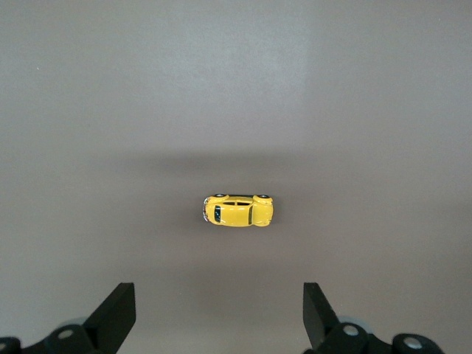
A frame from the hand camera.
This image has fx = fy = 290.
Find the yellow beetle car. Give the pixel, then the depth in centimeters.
(238, 211), 42.2 cm

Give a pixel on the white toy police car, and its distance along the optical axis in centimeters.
This photo doesn't show any white toy police car.

